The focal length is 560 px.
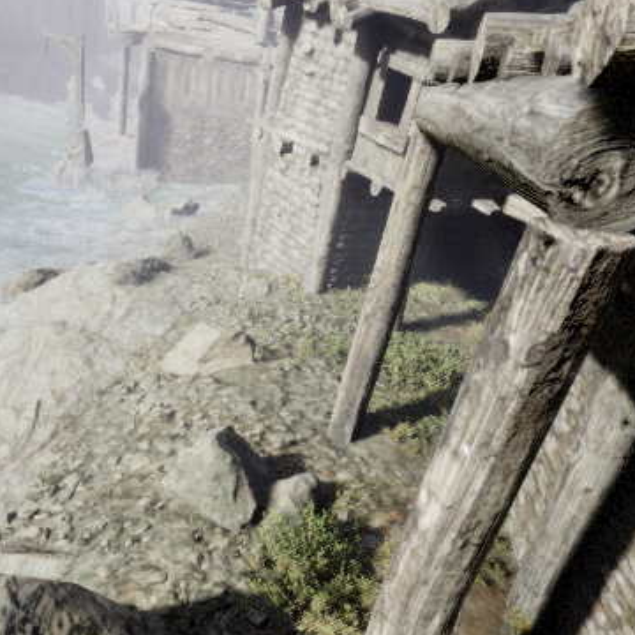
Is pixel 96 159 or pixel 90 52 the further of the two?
pixel 90 52

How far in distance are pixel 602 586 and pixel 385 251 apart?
4160 mm

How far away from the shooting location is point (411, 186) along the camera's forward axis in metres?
6.33

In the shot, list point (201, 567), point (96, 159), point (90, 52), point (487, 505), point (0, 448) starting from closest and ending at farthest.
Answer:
point (487, 505) → point (201, 567) → point (0, 448) → point (96, 159) → point (90, 52)

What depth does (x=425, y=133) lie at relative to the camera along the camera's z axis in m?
5.60

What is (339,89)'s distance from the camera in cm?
1162

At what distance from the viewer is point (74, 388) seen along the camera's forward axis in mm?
9576

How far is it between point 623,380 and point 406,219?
3.08m

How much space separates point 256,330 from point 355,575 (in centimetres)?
612

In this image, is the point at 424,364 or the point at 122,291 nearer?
the point at 424,364

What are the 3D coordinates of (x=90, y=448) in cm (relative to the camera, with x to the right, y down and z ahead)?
(-304, 182, 821)

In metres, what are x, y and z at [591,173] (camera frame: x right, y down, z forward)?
(1.04, -0.54, 2.02)

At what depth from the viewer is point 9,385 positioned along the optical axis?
1000cm

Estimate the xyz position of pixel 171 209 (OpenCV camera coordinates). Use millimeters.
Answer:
(-5082, -3911, 21417)

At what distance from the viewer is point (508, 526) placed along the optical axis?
21.9ft

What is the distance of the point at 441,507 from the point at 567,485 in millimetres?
2980

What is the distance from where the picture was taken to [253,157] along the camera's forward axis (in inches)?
1012

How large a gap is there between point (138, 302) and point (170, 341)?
1.74m

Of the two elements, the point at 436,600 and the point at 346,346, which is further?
the point at 346,346

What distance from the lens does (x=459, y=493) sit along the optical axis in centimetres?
244

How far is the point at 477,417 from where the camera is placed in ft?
7.66

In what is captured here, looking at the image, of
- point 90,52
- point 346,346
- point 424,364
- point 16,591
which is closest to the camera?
point 16,591

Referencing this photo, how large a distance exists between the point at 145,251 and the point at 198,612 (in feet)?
44.8
